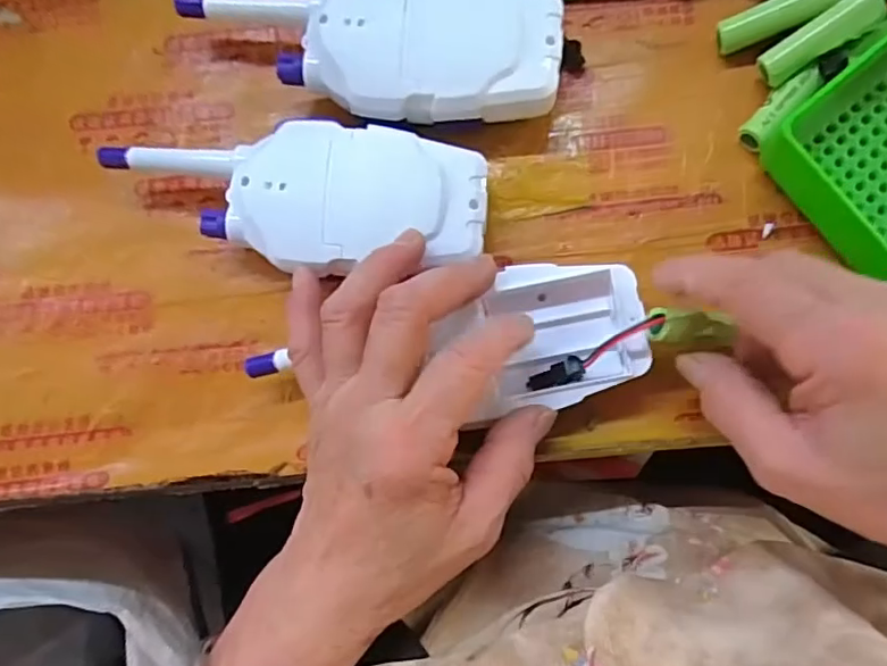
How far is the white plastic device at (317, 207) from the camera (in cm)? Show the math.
Opposite edges: (99, 163), (486, 163)
Actual size ≈ 17.1 cm
Size in the image = 486 - 99 = 387 px
Focal length ≈ 640 px
Depth = focal length * actual size / size in the image = 640 * 17.1 / 387 = 28.3 cm
